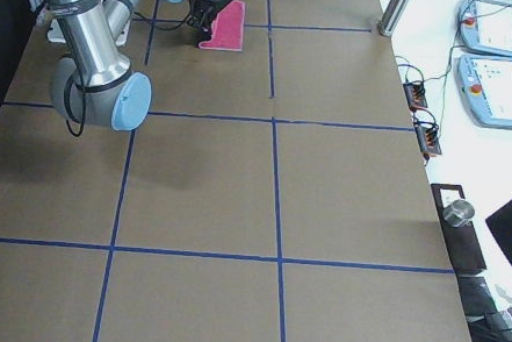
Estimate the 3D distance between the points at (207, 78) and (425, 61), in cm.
80.1
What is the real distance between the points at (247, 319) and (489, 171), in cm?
86.9
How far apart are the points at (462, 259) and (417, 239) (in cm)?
12.6
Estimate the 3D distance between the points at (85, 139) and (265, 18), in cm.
74.9
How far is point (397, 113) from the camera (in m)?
1.25
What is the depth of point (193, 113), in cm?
124.8
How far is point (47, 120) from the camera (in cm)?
123.6
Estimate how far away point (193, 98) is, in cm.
128.0
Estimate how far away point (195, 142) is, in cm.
118.9
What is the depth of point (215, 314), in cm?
93.6
